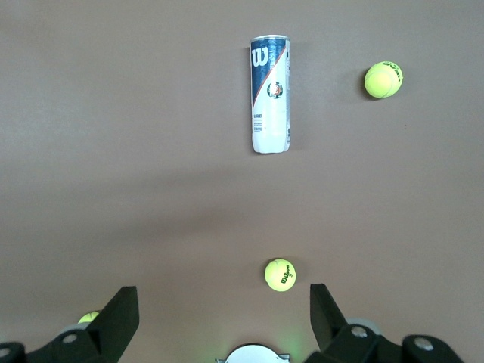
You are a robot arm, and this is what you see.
For a student exercise: find the displacement, in the gripper frame, from the fingertips to the tennis can at (x=271, y=94). Measure in m. No need to be exact. Format: JSON Count right and up and forward as positive.
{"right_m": 0.06, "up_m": 0.18, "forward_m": 0.40}
